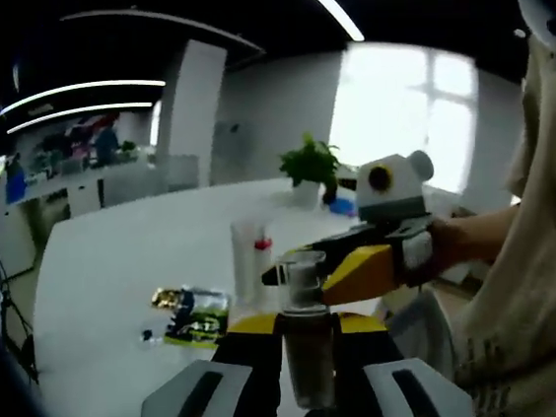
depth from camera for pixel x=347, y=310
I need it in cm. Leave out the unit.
39.7
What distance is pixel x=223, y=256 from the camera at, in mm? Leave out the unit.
573
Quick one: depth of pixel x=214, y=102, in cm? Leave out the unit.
262.1
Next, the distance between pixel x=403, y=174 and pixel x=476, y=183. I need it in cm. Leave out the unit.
238.2
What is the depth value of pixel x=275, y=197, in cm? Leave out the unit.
122.1
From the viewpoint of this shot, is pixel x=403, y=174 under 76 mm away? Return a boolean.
false
